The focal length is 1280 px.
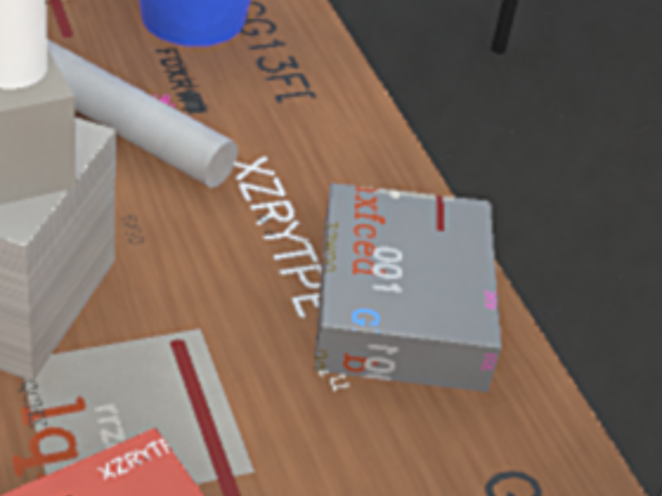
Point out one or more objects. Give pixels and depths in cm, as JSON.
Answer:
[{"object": "cube", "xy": [1, 131], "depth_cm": 45.6}, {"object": "block", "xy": [8, 260], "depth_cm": 47.3}]

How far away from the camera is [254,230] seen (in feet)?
1.967

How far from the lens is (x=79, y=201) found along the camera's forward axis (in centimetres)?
50.5

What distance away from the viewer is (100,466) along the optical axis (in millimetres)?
447

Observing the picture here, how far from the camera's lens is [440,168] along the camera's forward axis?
2126 mm

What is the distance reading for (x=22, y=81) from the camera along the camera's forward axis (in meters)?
0.460

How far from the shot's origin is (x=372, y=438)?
0.518 m
